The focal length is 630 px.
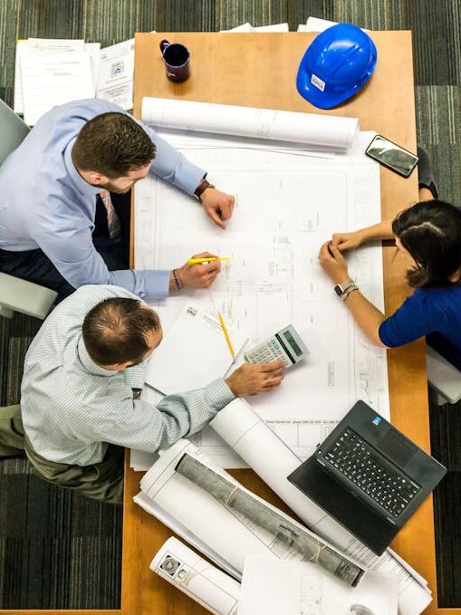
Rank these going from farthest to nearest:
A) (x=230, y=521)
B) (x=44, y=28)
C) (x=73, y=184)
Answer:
1. (x=44, y=28)
2. (x=73, y=184)
3. (x=230, y=521)

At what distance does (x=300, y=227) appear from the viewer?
58.0 inches

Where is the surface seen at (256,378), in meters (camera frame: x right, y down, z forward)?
(0.06, 0.15, 1.33)

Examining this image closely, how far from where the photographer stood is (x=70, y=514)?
2034 millimetres

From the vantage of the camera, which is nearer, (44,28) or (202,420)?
(202,420)

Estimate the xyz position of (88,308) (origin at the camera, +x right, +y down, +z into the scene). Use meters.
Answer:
(-0.31, 0.00, 1.37)

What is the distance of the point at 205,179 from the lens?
1470mm

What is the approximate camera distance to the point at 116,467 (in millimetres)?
1551

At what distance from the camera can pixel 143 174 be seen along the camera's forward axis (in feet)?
4.54

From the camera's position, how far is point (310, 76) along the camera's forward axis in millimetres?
1523

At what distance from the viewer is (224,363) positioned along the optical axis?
139cm

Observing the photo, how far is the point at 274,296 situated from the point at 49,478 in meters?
0.69

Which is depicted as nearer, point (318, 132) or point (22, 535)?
point (318, 132)

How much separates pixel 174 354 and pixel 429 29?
69.8 inches

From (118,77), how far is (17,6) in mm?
707

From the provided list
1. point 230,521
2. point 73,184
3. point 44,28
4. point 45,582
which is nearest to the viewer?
point 230,521

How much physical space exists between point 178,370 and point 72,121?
0.63m

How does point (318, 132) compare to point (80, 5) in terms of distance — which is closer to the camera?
point (318, 132)

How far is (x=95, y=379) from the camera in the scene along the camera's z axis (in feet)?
4.25

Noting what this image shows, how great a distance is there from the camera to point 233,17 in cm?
243

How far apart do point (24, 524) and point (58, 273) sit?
87 centimetres

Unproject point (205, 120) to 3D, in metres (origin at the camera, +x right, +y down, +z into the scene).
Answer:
(-0.06, -0.44, 1.50)

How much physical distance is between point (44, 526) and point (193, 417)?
1.02 meters
